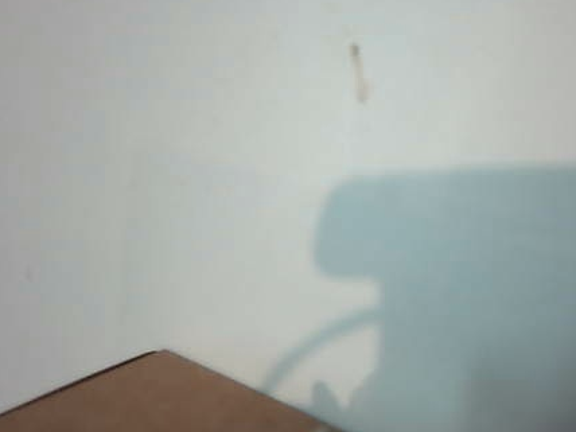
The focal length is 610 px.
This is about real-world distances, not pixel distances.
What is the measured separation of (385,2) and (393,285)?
67mm

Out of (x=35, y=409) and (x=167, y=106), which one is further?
(x=167, y=106)

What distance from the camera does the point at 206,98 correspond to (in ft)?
0.572

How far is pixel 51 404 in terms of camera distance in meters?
0.149

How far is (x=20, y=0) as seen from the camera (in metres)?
0.212

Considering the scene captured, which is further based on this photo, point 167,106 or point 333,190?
point 167,106

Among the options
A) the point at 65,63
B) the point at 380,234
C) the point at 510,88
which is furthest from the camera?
the point at 65,63

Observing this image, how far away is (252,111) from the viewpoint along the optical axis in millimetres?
166

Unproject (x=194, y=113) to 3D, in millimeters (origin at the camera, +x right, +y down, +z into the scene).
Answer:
(-26, -29, 177)

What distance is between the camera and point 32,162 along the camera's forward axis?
217 millimetres

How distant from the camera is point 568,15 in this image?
12.1cm

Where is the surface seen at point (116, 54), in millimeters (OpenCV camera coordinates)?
(-50, -48, 191)

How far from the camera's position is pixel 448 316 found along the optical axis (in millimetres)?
141

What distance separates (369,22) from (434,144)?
3.3 cm

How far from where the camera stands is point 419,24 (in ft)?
0.456

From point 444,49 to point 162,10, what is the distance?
8.5cm

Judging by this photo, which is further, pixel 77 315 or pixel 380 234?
pixel 77 315

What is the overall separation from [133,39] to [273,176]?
0.202 feet

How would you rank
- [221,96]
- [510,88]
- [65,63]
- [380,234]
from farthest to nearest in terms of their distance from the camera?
[65,63]
[221,96]
[380,234]
[510,88]

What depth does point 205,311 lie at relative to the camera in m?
0.183

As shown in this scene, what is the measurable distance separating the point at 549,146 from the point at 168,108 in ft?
0.351

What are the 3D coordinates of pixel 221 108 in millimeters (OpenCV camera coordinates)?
(-18, -29, 172)

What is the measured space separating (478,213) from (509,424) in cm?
5.0
